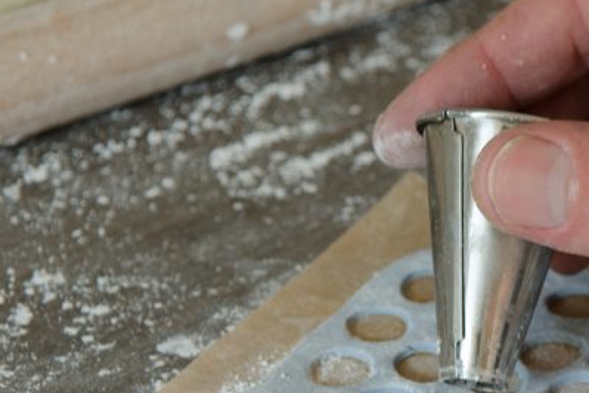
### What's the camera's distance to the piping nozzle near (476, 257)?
Looks like 33 cm.

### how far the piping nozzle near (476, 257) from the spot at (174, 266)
Looks like 9 cm.

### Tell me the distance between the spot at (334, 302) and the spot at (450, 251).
Estimated: 5 cm.

